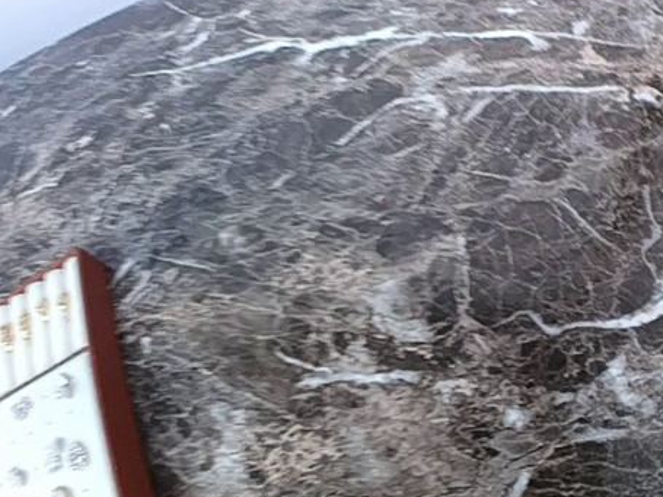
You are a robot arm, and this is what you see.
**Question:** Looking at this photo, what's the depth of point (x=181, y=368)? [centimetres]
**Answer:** Approximately 21.4 cm.

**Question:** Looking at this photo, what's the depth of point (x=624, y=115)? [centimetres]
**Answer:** Approximately 20.5 cm.

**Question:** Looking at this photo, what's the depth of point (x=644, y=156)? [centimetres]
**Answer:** Approximately 19.4 cm.

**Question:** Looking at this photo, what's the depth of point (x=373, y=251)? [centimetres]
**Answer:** Approximately 21.3 cm.

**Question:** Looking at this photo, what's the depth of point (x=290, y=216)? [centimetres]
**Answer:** Approximately 23.4 cm.

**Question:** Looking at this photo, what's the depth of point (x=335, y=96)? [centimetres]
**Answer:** Approximately 26.1 cm.

